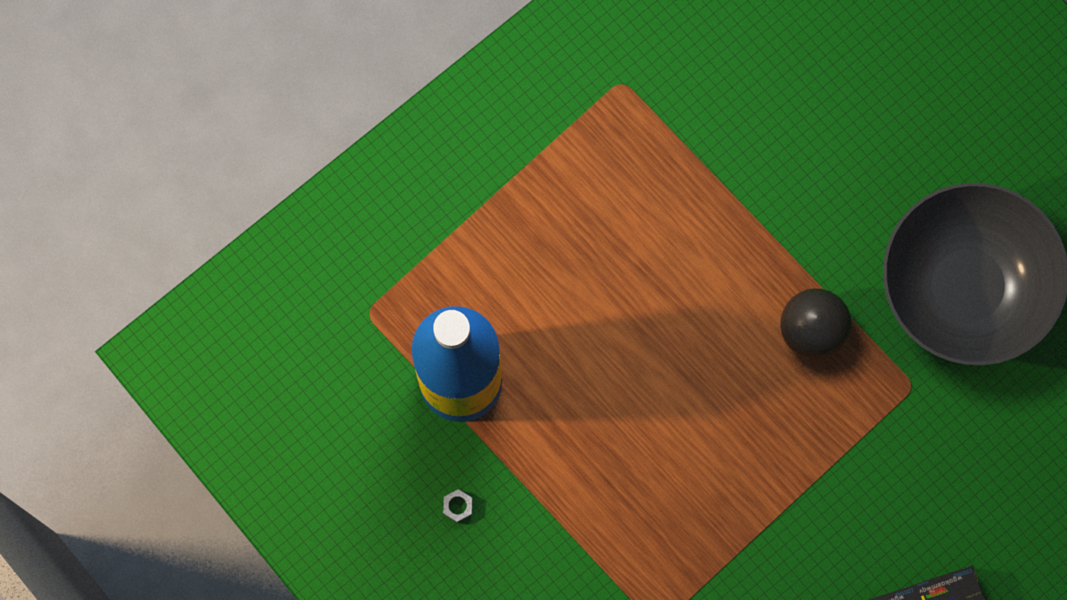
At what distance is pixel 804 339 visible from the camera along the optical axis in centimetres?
309.3

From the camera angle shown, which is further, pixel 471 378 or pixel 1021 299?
pixel 1021 299

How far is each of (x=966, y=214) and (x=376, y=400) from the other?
57.0 centimetres

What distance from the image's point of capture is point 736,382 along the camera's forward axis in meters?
3.14

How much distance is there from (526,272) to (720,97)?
0.807ft

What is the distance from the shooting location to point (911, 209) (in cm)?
310.7

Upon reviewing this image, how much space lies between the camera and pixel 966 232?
315.9 cm

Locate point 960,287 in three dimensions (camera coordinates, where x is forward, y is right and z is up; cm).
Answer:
(315.5, 39.4, 1.2)

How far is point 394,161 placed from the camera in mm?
3183

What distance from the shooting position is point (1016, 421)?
10.295 feet

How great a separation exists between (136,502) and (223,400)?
714 mm

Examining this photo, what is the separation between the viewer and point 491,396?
121.12 inches

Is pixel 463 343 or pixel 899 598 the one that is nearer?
pixel 463 343

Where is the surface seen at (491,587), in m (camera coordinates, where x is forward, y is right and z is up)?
(3.114, -0.038, -0.262)

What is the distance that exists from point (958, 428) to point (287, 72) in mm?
1092

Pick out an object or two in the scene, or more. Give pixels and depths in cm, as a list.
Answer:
- bottle (457, 363): 291.6 cm
- nut (450, 499): 311.5 cm

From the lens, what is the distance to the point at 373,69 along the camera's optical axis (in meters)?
3.91
